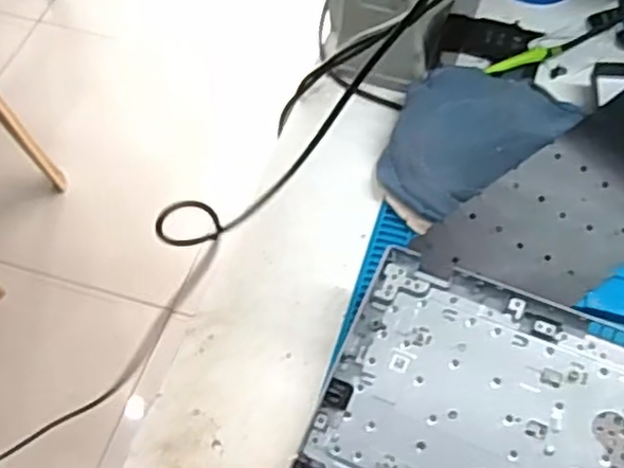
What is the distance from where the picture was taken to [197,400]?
0.441 m

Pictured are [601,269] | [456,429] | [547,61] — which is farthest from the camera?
[547,61]

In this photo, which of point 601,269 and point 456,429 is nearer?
point 456,429

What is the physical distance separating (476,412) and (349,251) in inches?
5.91

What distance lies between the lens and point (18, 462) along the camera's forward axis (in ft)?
3.561

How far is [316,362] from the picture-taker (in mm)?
449

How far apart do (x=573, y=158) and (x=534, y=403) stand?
18.8 centimetres

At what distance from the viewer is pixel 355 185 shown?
0.519m

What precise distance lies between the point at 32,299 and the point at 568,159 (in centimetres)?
112.1

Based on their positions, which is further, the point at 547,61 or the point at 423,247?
the point at 547,61

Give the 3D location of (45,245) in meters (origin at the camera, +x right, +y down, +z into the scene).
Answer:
(-0.513, 0.026, 1.393)

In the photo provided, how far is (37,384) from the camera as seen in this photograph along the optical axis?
1.303m

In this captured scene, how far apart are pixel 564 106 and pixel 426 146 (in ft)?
0.383

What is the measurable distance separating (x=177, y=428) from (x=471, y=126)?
11.52 inches

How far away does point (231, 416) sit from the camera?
0.434m

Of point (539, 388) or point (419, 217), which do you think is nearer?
point (539, 388)

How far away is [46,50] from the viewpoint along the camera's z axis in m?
1.683

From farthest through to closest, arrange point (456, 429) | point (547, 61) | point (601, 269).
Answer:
point (547, 61) > point (601, 269) > point (456, 429)

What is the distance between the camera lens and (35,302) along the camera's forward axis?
134.1 cm

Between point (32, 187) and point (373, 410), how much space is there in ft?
4.241

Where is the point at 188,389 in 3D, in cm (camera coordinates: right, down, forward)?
(-7.8, 10.0, 44.5)

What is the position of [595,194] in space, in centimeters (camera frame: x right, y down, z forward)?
(20.0, -2.7, 48.1)

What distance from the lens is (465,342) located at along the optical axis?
1.354 ft
